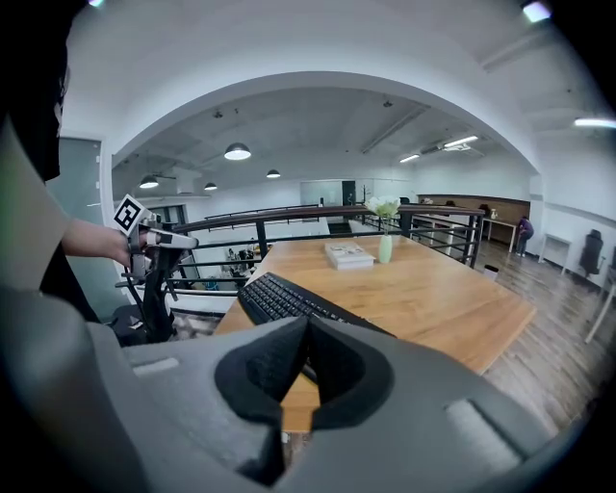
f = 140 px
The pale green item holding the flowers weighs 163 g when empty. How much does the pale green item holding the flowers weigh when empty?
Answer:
It weighs 163 g when empty.
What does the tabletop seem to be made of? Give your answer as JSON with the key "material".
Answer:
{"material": "wood"}
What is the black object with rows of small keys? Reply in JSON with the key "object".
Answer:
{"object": "keyboard"}
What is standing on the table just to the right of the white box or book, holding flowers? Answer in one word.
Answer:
Vase
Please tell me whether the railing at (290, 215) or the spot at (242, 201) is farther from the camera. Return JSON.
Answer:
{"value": "spot at (242, 201)"}
